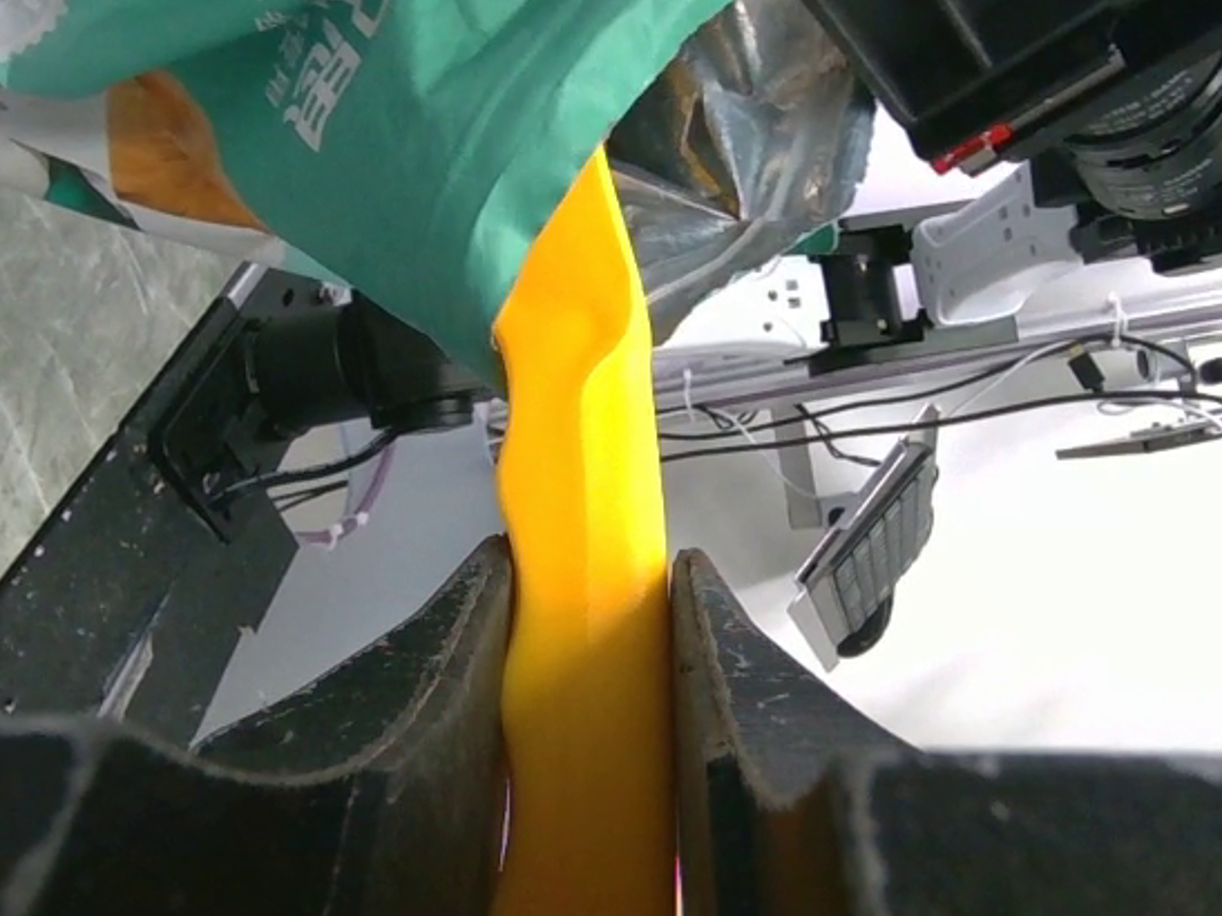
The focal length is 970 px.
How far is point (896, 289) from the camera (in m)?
0.576
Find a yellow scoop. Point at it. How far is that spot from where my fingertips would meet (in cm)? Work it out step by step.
Where the fingertips would meet: at (601, 562), depth ≈ 14.9 cm
Yellow scoop: at (586, 883), depth ≈ 11.0 cm
Ahead = object depth − fingertip depth = 11.0 − 14.9 = -3.9 cm
Right of the fingertips ≈ 0.0 cm
Down from the fingertips ≈ 3.2 cm
Distance = √(ahead² + right² + down²) = √((-3.9)² + 0.0² + 3.2²) = 5.0 cm
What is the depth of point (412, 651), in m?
0.098
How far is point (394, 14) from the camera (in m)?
0.146
